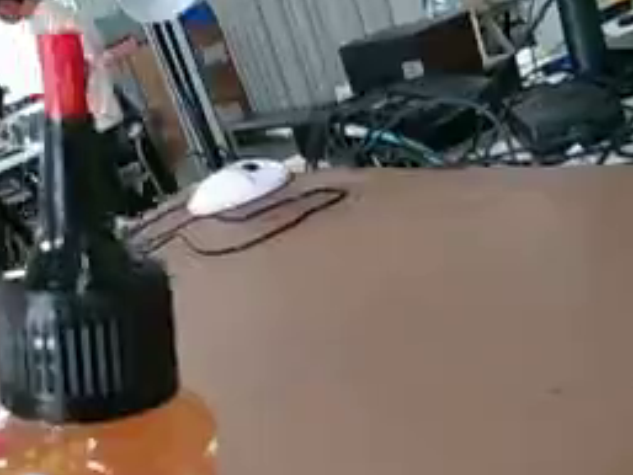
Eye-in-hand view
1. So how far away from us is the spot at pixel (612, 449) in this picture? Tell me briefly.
15.9 in.
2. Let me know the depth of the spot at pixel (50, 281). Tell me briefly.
Somewhere near 4.1 in.
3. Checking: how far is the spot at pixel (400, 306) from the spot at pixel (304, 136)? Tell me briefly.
About 25.7 in apart.
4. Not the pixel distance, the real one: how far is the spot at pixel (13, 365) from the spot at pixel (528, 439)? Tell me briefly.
That's roughly 14.1 in.
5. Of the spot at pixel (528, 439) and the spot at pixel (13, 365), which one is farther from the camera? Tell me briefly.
The spot at pixel (528, 439) is further away.
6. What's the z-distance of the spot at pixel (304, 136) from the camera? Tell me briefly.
Roughly 50.2 in.
